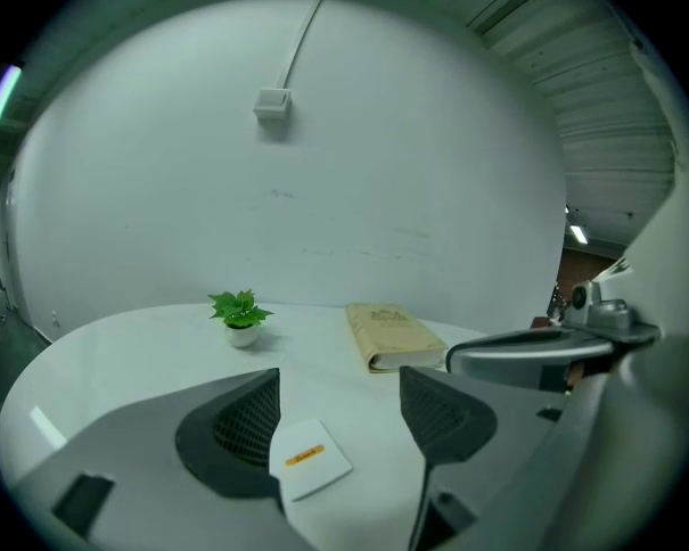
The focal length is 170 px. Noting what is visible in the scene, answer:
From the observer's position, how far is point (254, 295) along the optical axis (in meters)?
0.499

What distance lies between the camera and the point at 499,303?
708 mm

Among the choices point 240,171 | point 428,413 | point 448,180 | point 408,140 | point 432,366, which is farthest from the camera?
point 448,180

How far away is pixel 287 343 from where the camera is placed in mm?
329

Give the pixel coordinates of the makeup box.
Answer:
(310, 458)

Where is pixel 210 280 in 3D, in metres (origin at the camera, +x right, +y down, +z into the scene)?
(-0.426, 0.013, 0.464)

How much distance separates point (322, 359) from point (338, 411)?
114 mm

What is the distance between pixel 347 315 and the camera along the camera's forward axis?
1.492ft

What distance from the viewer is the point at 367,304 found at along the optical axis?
0.480 metres

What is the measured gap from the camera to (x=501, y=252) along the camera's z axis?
2.094ft

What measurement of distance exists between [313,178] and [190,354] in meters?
0.515

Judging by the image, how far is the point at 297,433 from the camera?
15.3 centimetres

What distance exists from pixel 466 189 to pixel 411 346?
627 millimetres

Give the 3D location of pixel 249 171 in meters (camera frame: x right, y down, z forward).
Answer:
(-0.271, -0.303, 0.418)

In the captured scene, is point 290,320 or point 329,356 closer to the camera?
point 329,356

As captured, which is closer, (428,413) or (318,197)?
(428,413)

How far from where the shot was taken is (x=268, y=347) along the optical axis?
0.304 metres

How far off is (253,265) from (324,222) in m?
0.247
